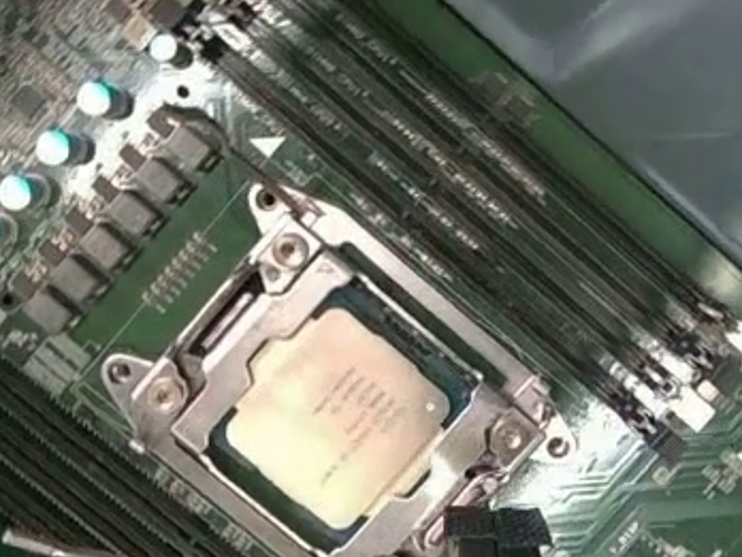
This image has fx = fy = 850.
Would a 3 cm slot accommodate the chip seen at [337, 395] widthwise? nope
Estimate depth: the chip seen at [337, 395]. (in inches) 8.0 in
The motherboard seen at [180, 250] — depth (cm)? 20.7 cm
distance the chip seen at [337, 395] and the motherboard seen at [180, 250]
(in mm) 53 mm
